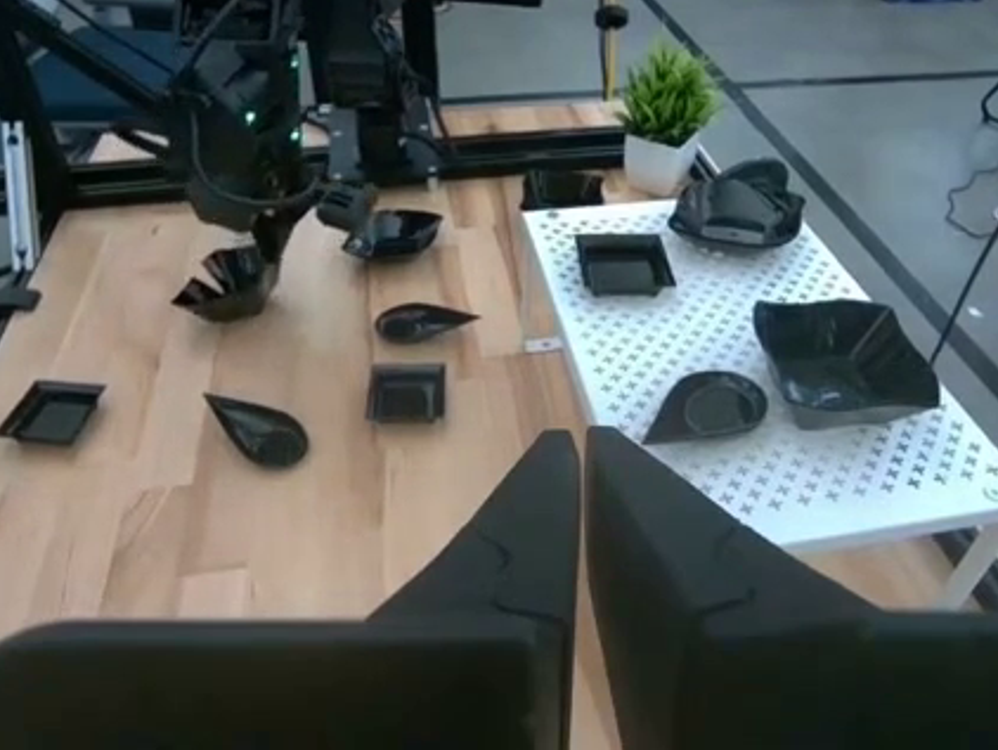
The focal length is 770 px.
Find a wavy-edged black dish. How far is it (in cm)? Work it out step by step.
Location: (854, 379)
Edges: (771, 367), (924, 362)
Size in the image = √((924 - 771)² + (367 - 362)²) = 153 px
Physical size ≈ 8.3 cm
Depth = focal length · physical size / size in the image = 770 · 8.3 / 153 = 41.8 cm
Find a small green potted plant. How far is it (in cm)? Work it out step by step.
Location: (670, 86)
Edges: (630, 182), (690, 56)
Size in the image = √((690 - 630)² + (182 - 56)²) = 140 px
Physical size ≈ 14.8 cm
Depth = focal length · physical size / size in the image = 770 · 14.8 / 140 = 81.4 cm
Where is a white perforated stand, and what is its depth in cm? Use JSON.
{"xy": [843, 488], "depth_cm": 40.7}
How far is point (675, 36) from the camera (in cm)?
362.7
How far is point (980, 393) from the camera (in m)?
1.94
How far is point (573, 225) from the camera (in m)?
0.58
